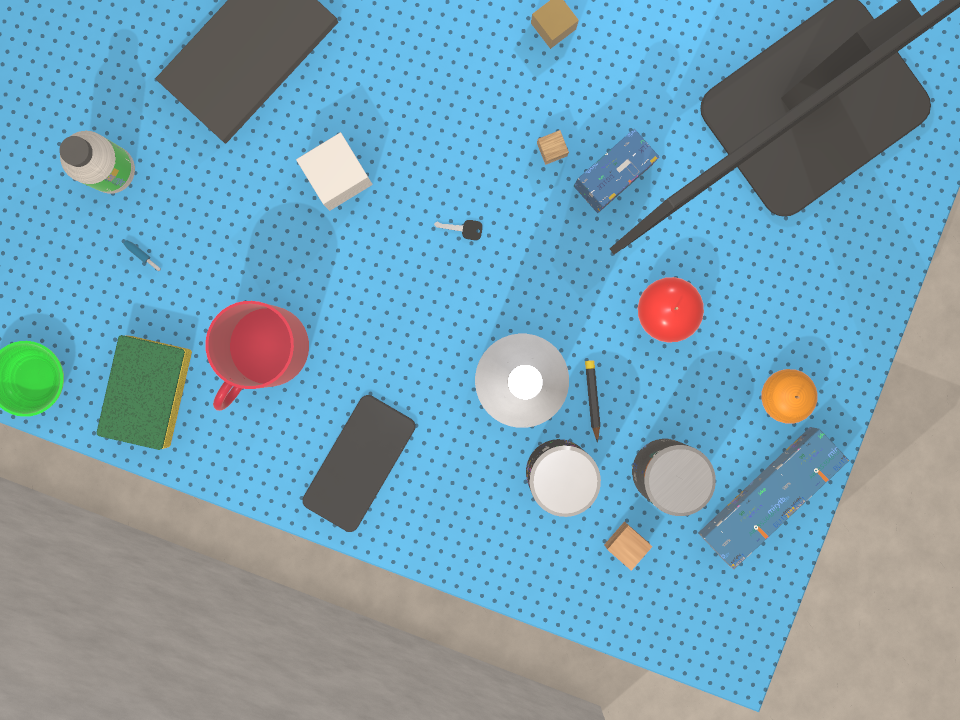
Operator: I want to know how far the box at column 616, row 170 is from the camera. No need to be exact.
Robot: Approximately 1.3 m.
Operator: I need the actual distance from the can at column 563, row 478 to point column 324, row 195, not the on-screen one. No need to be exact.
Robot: Approximately 0.4 m.
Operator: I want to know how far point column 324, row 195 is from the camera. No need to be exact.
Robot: Approximately 1.3 m.
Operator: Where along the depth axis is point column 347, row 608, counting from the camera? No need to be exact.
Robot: Approximately 2.3 m.
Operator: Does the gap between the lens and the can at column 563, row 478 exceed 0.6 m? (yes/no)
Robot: Yes.
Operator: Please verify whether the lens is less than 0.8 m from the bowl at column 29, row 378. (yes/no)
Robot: No.
